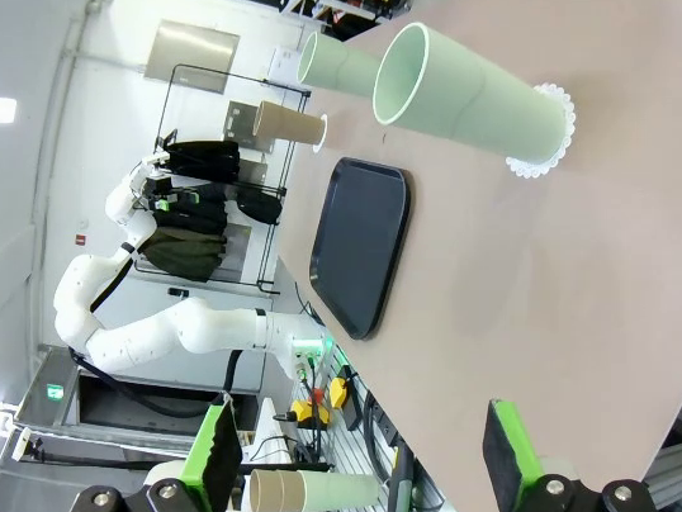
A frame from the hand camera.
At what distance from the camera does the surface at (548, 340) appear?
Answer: about 0.36 m
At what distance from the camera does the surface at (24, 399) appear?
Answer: about 3.38 m
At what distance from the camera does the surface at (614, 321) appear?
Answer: about 0.30 m
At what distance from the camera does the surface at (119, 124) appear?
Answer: about 4.03 m
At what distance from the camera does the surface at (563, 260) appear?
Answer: about 0.36 m
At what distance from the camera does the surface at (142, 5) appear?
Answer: about 3.84 m
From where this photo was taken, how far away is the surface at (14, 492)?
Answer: about 2.43 m
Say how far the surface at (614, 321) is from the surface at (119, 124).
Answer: about 4.61 m
